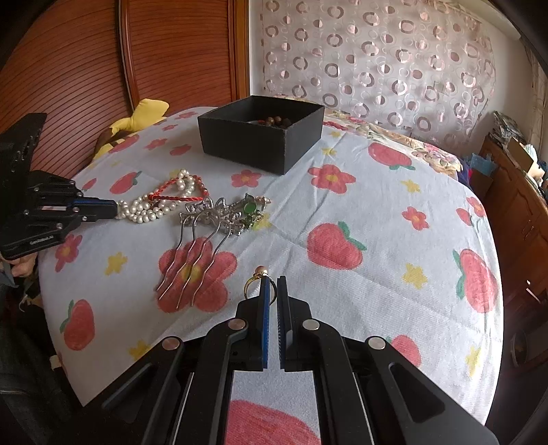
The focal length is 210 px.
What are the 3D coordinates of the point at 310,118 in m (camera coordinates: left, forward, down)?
(-0.045, 0.230, -0.138)

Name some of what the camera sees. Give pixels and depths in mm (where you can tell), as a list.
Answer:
- cloth-covered table [377,212]: 199 mm
- gold ring [255,284]
- wooden panel wall [86,75]

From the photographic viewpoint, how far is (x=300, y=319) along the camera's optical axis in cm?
8.6

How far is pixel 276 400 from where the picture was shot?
0.313 feet

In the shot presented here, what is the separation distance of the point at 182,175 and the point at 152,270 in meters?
0.116

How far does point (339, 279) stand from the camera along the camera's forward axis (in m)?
0.151

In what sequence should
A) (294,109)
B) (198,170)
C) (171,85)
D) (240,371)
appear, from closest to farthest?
(240,371) → (198,170) → (294,109) → (171,85)

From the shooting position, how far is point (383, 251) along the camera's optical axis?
6.58 inches

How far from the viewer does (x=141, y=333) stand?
0.387 feet

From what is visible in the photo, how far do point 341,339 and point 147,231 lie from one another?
0.191 metres

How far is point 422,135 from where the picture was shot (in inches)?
57.78

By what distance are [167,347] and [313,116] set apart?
274 millimetres

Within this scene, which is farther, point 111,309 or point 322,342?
point 111,309

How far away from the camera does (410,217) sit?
196mm

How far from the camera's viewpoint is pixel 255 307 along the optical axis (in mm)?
93

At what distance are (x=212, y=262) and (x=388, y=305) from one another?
141mm

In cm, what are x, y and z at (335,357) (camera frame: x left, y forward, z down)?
(-2.1, 6.0, 4.3)

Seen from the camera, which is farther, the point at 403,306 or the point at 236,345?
the point at 403,306
